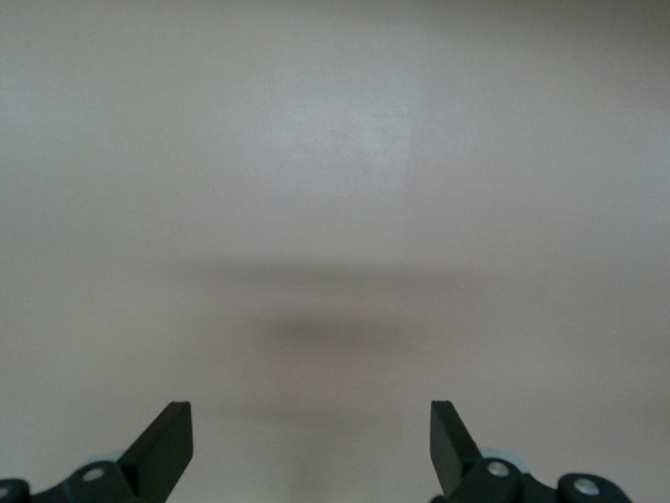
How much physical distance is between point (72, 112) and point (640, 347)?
861 millimetres

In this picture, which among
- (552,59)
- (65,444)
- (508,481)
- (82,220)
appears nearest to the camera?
(508,481)

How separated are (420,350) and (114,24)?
0.600 metres

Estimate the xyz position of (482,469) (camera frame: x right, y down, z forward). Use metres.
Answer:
(0.038, 0.056, 0.105)

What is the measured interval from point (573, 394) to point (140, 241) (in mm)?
670

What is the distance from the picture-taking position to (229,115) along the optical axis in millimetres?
534

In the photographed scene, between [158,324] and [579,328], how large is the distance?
0.613 meters

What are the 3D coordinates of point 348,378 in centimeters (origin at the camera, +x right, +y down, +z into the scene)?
(1.5, 18.3, 60.4)

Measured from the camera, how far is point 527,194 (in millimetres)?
548

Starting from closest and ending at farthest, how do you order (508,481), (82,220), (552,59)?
1. (508,481)
2. (552,59)
3. (82,220)

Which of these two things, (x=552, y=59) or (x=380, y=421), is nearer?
(x=552, y=59)

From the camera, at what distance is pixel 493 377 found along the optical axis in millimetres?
600

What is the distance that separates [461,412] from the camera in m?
0.610

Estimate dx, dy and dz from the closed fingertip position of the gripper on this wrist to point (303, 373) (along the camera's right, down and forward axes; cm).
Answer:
(-4.2, 11.2, 43.9)

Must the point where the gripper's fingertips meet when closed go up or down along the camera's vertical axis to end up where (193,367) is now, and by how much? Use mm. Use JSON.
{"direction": "down", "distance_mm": 104}

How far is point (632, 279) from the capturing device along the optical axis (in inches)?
22.39

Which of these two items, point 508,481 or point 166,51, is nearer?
point 508,481

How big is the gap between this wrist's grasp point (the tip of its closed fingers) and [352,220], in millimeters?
411

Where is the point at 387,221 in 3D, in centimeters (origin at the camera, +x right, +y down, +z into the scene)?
(6.8, -4.7, 55.8)

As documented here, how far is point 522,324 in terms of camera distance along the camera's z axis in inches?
22.99

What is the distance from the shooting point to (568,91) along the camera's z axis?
0.521m

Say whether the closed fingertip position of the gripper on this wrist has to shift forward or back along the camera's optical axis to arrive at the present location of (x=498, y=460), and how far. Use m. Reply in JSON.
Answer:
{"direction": "back", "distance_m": 0.054}

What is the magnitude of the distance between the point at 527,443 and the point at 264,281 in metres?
0.470

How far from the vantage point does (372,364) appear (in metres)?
0.599

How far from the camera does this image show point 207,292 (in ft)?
1.908

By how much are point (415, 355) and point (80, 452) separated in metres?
0.545
